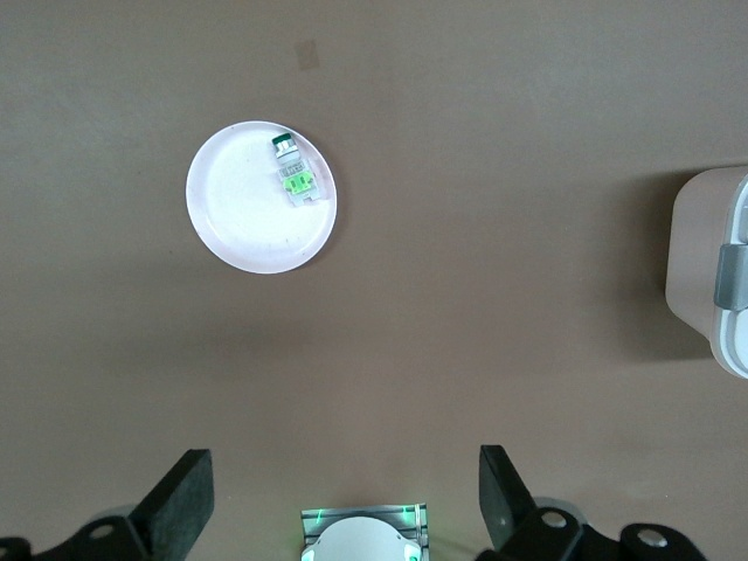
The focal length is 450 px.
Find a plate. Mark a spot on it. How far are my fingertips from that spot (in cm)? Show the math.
Where the fingertips would meet: at (349, 456), depth ≈ 16.4 cm
Plate: at (246, 216), depth ≈ 57.3 cm
Forward = object depth - fingertip depth = 57.3 - 16.4 = 40.9 cm
Right of the fingertips ≈ -15.6 cm
Down from the fingertips ≈ -14.9 cm
Total distance = √(forward² + right² + down²) = √(40.9² + (-15.6)² + (-14.9)²) = 46.2 cm
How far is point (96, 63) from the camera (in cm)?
52.7
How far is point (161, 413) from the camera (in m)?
0.66
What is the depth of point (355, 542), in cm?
66.6
